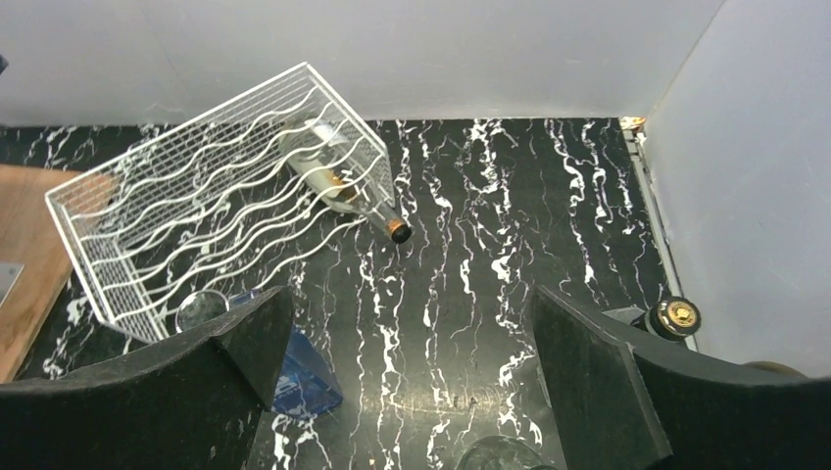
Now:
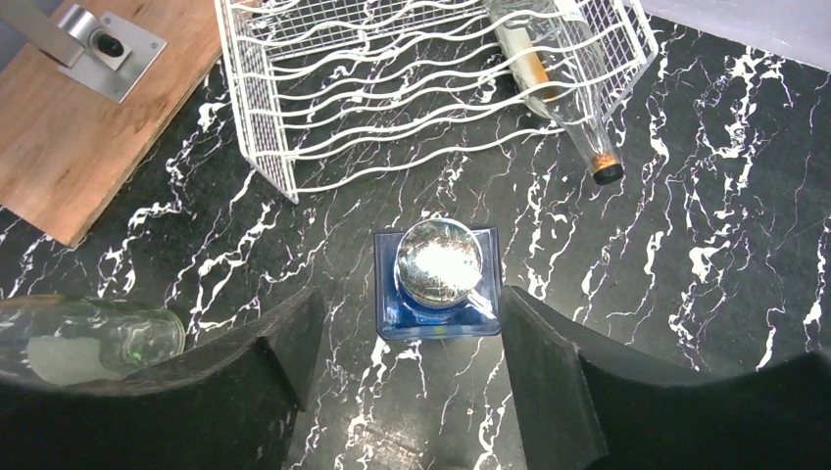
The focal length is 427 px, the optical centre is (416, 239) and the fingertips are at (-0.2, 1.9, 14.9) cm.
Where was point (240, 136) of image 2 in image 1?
[96, 310]
